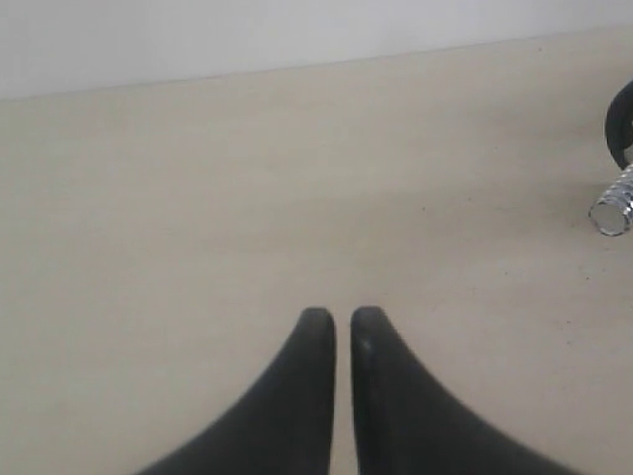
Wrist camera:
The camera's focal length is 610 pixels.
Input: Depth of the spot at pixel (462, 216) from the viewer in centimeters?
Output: Roughly 36.4 cm from the viewpoint.
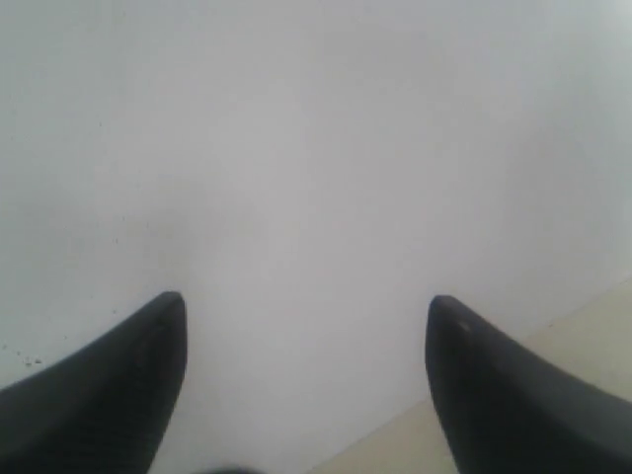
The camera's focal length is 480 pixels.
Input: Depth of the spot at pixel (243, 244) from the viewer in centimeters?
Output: Roughly 62.0 cm from the viewpoint.
